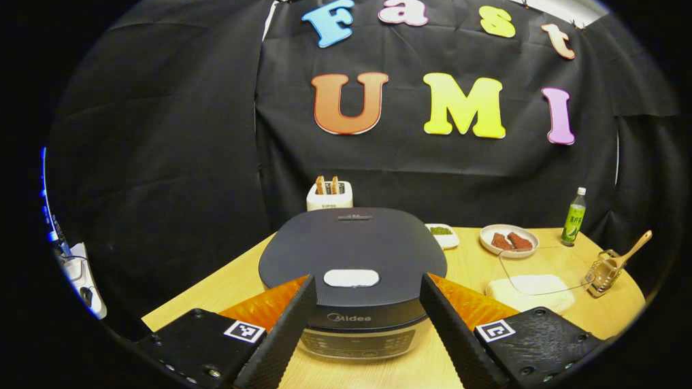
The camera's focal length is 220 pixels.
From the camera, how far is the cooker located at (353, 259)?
200mm
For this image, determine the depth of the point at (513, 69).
551mm
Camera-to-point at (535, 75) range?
507mm
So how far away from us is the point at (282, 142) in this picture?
837mm
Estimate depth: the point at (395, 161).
796mm
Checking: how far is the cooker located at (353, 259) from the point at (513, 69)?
1026mm
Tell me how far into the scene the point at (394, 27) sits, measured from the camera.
635mm
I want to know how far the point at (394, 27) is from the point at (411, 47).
141mm
